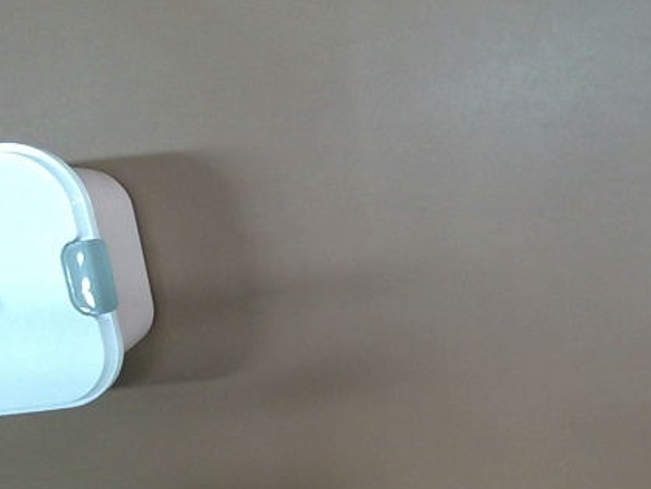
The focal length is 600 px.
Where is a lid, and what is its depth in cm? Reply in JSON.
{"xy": [16, 326], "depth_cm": 52.6}
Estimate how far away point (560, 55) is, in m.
0.61
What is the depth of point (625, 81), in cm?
61.3
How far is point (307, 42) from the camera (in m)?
0.61
